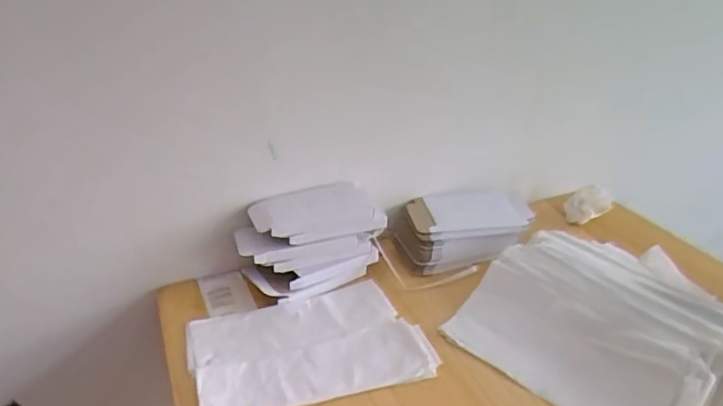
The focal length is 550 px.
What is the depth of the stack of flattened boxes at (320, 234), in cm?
75.5
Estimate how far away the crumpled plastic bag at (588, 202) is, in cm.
90.7
